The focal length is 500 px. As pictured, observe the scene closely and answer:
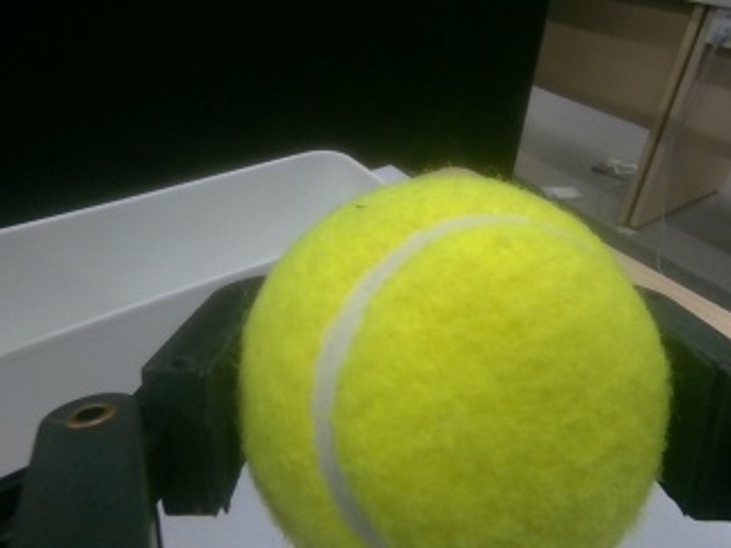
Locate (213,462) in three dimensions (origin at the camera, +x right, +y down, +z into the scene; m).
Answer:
(-0.022, 0.027, 0.071)

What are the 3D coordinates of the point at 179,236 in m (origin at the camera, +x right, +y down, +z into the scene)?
(-0.108, -0.022, 0.293)

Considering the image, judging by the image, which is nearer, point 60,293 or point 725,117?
point 60,293

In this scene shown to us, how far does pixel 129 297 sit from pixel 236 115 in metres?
0.890

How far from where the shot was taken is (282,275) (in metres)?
0.072

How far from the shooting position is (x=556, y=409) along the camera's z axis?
6.0 cm

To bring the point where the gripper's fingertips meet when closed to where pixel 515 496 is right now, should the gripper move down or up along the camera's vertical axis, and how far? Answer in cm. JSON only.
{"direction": "down", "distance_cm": 1.8}

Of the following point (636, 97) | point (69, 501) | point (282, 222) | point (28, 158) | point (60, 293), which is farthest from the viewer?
point (636, 97)

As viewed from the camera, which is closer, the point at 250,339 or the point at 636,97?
the point at 250,339

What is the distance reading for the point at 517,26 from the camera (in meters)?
1.177

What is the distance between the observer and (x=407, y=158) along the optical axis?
1446mm

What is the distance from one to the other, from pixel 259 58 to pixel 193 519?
1006mm

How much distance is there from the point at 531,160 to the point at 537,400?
2.185 m

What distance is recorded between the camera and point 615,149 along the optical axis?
7.095 feet

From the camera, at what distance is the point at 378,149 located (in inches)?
53.79

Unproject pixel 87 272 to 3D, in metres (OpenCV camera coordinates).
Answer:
(-0.149, -0.001, 0.273)

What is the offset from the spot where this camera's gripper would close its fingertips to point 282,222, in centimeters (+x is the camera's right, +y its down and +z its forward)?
(-6.8, -4.2, 21.6)

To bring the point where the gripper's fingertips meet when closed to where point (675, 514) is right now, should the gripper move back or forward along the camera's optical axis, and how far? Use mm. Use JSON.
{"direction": "forward", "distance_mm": 116}

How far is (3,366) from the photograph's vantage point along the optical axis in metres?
0.187

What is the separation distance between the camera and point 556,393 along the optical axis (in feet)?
0.196

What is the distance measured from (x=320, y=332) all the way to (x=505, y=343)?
2.3 centimetres

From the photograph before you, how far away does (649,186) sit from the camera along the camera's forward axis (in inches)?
61.74

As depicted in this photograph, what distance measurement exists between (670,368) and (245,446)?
6.7cm

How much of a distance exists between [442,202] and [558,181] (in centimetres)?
204.5

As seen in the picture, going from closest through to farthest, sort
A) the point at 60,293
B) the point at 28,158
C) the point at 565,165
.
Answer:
the point at 60,293, the point at 28,158, the point at 565,165

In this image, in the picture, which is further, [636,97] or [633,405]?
[636,97]

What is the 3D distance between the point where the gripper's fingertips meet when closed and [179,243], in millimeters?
222
